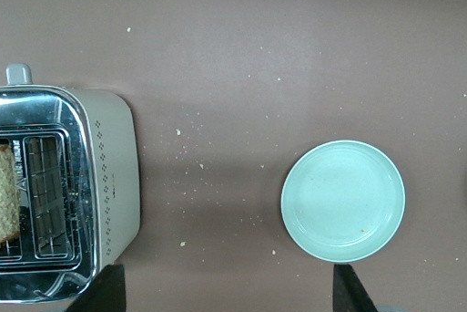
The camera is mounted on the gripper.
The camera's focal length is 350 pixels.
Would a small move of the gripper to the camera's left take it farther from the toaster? no
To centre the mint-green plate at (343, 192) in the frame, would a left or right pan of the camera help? right
